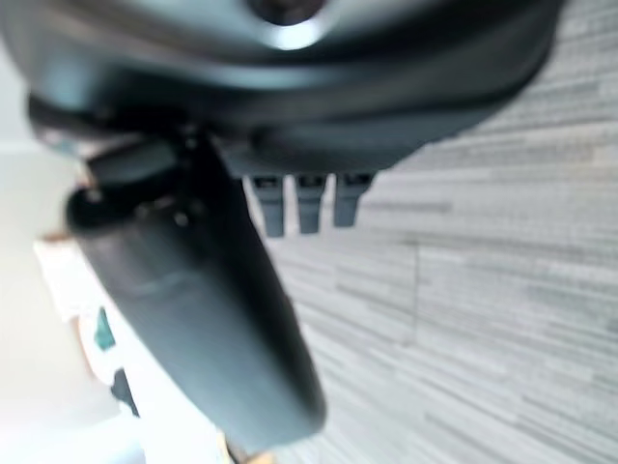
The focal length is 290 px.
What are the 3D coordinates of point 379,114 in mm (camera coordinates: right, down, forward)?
(15, -26, 60)

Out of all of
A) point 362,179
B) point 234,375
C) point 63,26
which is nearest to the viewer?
point 63,26

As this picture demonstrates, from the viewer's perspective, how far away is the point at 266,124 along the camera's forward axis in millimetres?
61

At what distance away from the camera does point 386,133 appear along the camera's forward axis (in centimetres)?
6.7

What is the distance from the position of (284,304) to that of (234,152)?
4.1 cm

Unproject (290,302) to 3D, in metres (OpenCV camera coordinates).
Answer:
(-0.005, 0.016, 0.079)

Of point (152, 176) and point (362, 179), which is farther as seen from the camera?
point (362, 179)

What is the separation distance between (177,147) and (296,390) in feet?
0.213

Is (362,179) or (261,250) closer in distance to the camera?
(261,250)

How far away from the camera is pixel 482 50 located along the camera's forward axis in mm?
52

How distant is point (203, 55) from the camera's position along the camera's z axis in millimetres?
50

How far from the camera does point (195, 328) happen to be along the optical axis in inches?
2.37

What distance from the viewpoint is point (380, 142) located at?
0.072 metres

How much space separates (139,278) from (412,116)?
63mm

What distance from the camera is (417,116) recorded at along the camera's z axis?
6.1 cm

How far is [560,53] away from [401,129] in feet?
1.937

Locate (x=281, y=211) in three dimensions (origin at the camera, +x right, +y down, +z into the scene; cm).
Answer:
(-1.4, -1.6, 15.3)

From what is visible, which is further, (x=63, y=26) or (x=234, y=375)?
(x=234, y=375)

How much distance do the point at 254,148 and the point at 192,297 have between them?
0.039 m

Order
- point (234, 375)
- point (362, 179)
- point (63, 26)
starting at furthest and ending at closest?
point (362, 179) → point (234, 375) → point (63, 26)

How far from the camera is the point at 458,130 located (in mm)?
67

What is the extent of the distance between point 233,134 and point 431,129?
4.4 centimetres

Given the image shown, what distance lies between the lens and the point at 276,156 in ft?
0.258
